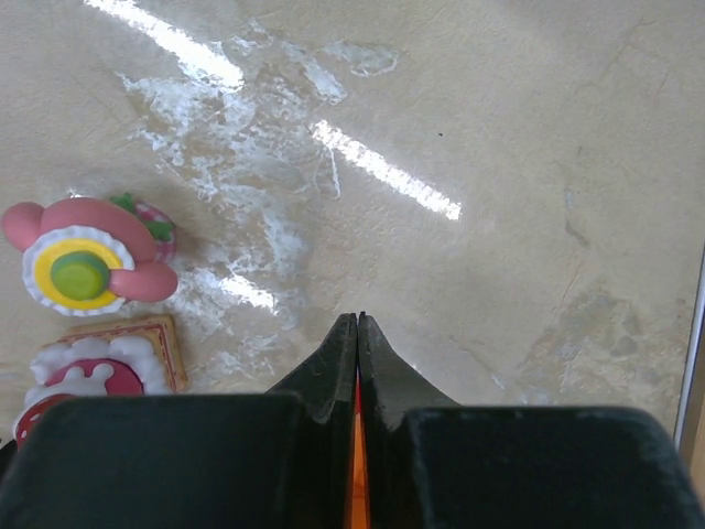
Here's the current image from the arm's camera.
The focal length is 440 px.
1. Which is further off, point (568, 54) or point (662, 299)?
Looks like point (662, 299).
2. Find the depth of point (631, 233). Roughly is fine.
Approximately 218 millimeters.
3. Roughly how far is point (377, 311) from point (631, 233) in the actual scene? Roughly is fine.
About 136 millimeters.
4. Range to point (377, 311)? Roughly is fine.
213 millimeters, roughly.
5. Can you estimate how far point (676, 66) is from point (538, 190)? Roughly is fine.
Roughly 86 millimeters in a straight line.
